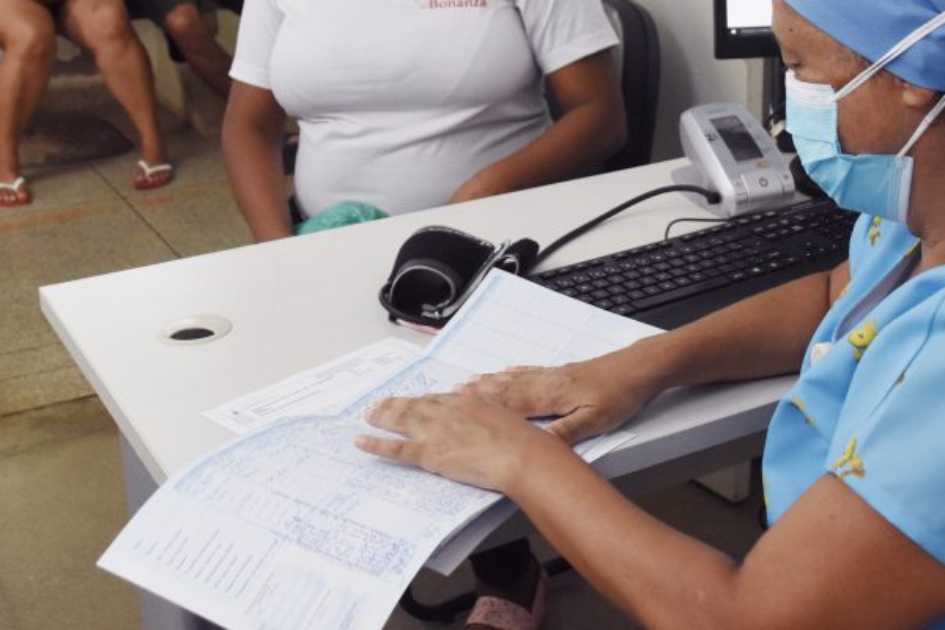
In terms of depth, which comes first from the camera: the black keyboard at pixel (x=709, y=265) or the white face mask at pixel (x=898, y=170)? Tell me briefly.
=> The white face mask is closest.
How far from the camera would you say the spot at (x=922, y=490) is? Roughly is fine. Tell me briefly.
=> The camera is 1.5 m from the spot at (x=922, y=490).
Not the pixel distance, the real one: how far is the black keyboard at pixel (x=709, y=265) from the white face mask at pixel (x=898, y=170)? Roughly is fine. Tell me briefly.
=> 0.5 m or so.
From where this photo was taken, how far away is the spot at (x=367, y=22)? Roughly is fine. Tell me briefly.
=> Roughly 2.6 m from the viewpoint.
Give me the depth of the spot at (x=640, y=63). Roughly is fine. Tell me briefly.
=> Its depth is about 2.9 m.
Estimate the camera's range to the spot at (x=369, y=498). Roughly is fine. Tell me briefly.
=> It's about 1.7 m away.
Find the distance between the spot at (x=367, y=22) and the spot at (x=369, y=498). Roughly is fine. Tell me briefly.
=> The distance is about 1.0 m.
